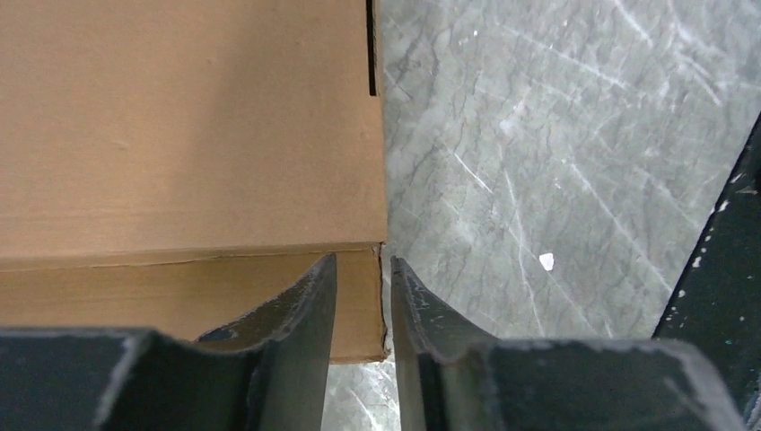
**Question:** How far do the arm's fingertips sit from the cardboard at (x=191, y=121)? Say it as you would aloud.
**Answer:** nine centimetres

